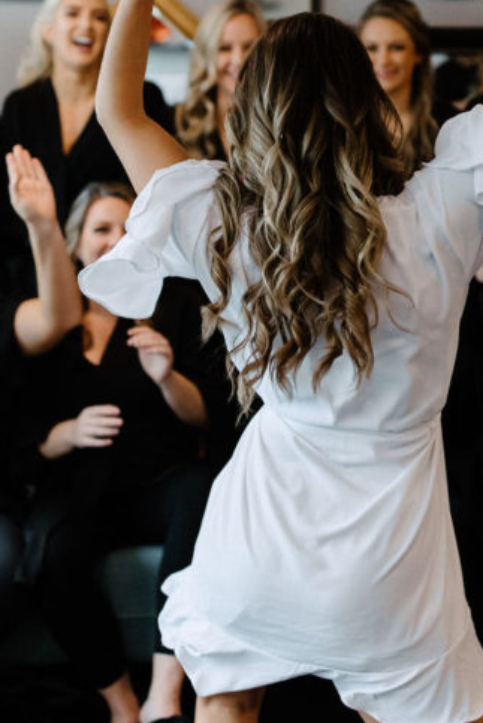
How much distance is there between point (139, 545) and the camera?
106 inches

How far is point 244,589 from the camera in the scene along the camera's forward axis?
5.35ft

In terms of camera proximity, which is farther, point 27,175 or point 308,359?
point 27,175

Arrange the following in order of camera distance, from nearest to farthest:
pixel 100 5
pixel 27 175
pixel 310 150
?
pixel 310 150 → pixel 27 175 → pixel 100 5

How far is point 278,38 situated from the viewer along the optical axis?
148 centimetres

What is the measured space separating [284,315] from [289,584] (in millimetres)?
333

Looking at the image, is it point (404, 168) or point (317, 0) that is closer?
point (404, 168)

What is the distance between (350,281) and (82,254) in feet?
4.28

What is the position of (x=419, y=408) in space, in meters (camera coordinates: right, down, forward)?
(0.21, 0.06, 1.57)

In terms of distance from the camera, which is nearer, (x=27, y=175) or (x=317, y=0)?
(x=27, y=175)

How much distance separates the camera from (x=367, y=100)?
1.48m

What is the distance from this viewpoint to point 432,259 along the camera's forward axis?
59.0 inches

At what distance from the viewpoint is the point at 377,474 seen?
158cm

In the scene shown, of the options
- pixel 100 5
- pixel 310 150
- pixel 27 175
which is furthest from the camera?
pixel 100 5

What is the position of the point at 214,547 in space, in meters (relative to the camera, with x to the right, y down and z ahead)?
(-0.03, 0.23, 1.67)

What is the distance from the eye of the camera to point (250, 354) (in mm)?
1585

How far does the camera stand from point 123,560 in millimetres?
2659

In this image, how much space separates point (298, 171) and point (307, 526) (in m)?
0.43

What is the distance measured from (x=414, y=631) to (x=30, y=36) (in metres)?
2.24

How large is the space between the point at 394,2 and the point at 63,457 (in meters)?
1.26

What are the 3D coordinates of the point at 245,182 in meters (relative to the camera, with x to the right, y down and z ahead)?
(0.00, -0.21, 1.51)

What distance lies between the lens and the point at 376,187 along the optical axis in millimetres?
1512

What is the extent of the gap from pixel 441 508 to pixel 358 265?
357 mm
